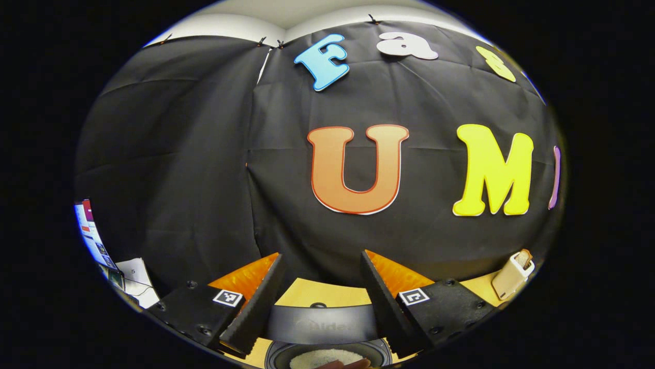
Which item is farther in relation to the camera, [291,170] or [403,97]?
[291,170]

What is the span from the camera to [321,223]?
476mm

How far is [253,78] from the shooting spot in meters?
0.548

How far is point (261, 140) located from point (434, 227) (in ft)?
2.143

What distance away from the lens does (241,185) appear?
1.888ft

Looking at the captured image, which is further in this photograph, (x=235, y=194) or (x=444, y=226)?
(x=235, y=194)

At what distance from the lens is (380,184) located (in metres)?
0.417

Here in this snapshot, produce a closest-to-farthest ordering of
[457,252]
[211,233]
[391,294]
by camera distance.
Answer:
[391,294]
[457,252]
[211,233]

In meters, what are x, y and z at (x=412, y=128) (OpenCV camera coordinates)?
(0.226, -0.171, 0.374)

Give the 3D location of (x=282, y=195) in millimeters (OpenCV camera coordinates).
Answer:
(-148, 39, 522)

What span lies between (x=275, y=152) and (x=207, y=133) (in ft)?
0.941

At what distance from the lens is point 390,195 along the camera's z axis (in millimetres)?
408

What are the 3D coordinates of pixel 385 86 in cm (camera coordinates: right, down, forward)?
(17.4, -33.4, 38.8)

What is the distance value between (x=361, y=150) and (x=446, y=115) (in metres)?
0.271

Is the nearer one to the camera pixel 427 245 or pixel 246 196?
pixel 427 245

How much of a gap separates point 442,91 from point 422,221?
0.422 metres

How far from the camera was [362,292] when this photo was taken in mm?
464

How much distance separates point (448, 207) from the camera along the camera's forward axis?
348 mm

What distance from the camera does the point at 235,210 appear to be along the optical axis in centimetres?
55.7

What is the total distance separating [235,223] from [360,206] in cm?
47.7

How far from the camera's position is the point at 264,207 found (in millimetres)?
585

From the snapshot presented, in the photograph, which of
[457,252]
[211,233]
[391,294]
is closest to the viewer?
[391,294]

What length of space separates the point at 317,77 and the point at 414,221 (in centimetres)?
62.8
